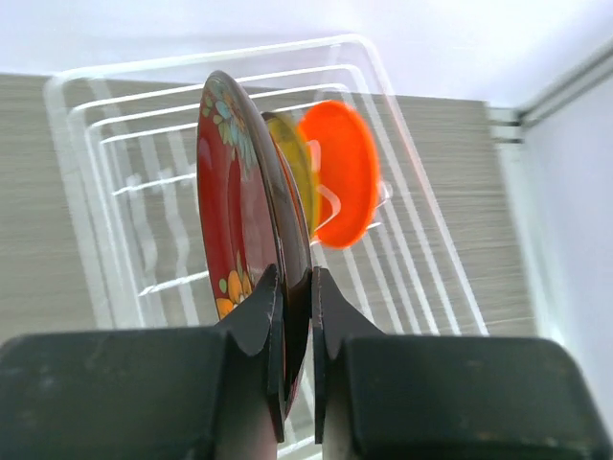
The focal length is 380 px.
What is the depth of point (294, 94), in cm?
49.5
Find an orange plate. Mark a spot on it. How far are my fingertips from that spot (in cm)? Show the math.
Where the fingertips would meet: pixel (300, 274), depth ≈ 14.9 cm
Orange plate: pixel (332, 124), depth ≈ 37.6 cm
Ahead = object depth - fingertip depth = 37.6 - 14.9 = 22.7 cm
Right of the fingertips ≈ 2.8 cm
Down from the fingertips ≈ -12.3 cm
Distance = √(ahead² + right² + down²) = √(22.7² + 2.8² + (-12.3)²) = 26.0 cm
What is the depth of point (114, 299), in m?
0.389
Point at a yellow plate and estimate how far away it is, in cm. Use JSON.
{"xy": [297, 152], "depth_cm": 34.2}
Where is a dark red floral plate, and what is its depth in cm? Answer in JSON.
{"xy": [252, 216], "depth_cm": 17.4}
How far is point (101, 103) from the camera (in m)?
0.434
